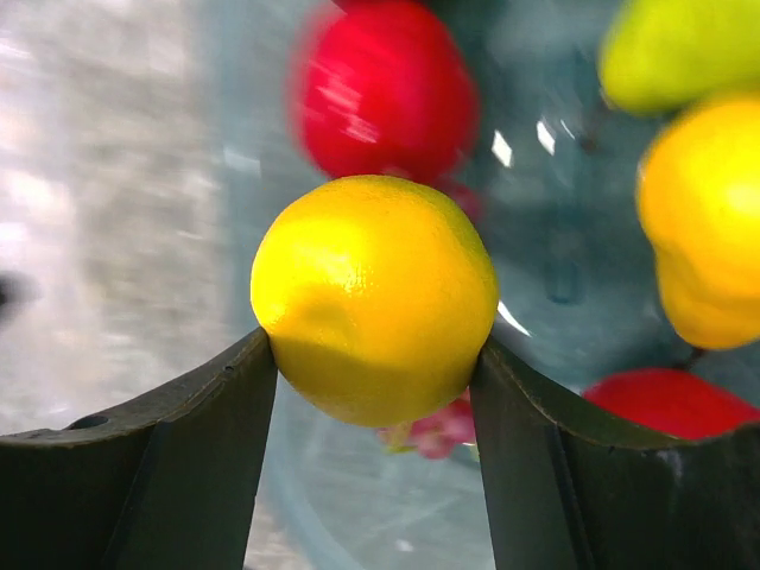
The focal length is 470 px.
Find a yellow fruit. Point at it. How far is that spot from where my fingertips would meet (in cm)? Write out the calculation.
Where the fingertips would meet: pixel (372, 340), depth ~ 14.9 cm
Yellow fruit: pixel (375, 287), depth ~ 11.6 cm
Forward = object depth - fingertip depth = 11.6 - 14.9 = -3.3 cm
Right of the fingertips ~ 0.2 cm
Down from the fingertips ~ -1.7 cm
Straight-line distance = sqrt(forward**2 + right**2 + down**2) = sqrt((-3.3)**2 + 0.2**2 + (-1.7)**2) = 3.7 cm
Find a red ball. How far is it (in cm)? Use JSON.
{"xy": [673, 403], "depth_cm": 13.6}
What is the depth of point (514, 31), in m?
0.200
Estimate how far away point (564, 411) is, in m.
0.082
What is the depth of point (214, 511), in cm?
9.4
